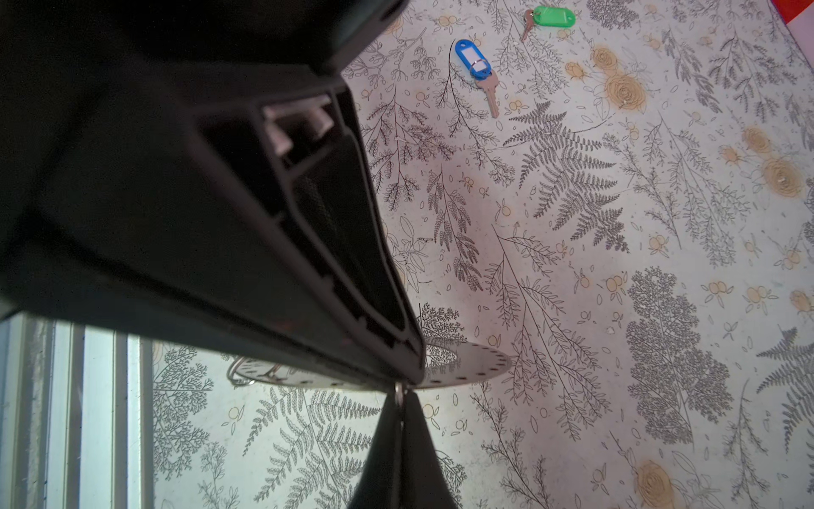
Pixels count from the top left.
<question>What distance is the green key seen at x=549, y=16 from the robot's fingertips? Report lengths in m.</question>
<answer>0.397 m</answer>
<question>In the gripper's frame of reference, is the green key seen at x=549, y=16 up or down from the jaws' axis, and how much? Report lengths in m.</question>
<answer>Up by 0.159 m</answer>
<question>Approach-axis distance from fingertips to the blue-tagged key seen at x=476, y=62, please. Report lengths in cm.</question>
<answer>27.7 cm</answer>
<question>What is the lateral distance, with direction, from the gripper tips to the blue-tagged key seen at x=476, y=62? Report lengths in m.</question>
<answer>Right by 0.079 m</answer>
